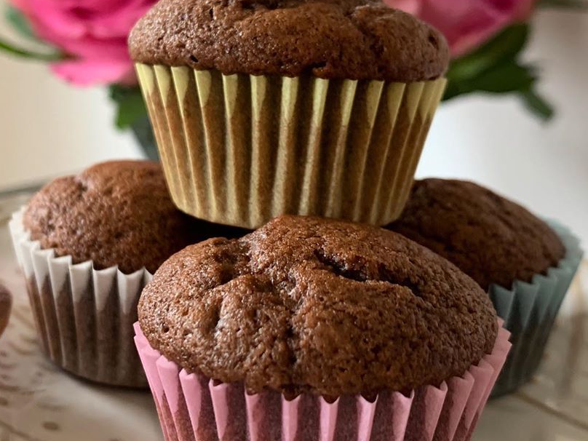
<question>Of the muffin with yellow paper liner at (x=287, y=90) and point (x=365, y=334), which one is farther from the camera?</question>
<answer>The muffin with yellow paper liner at (x=287, y=90).</answer>
<question>How far off is the yellow pleated cupcake liner at (x=288, y=144) from whoever took this picture?</question>
<answer>Roughly 26 centimeters.</answer>
<question>For this image, determine the depth of point (x=209, y=192).</question>
<answer>Roughly 27 centimeters.</answer>
<question>Which has the larger depth value, point (x=54, y=396) or point (x=471, y=387)?</question>
<answer>Point (x=54, y=396).</answer>
<question>dist point (x=209, y=192) to the muffin with yellow paper liner at (x=287, y=90)?</question>
<answer>Roughly 3 centimeters.</answer>
<question>In the actual world, the yellow pleated cupcake liner at (x=288, y=144) is how far from point (x=471, y=387)?</question>
<answer>Roughly 6 centimeters.</answer>
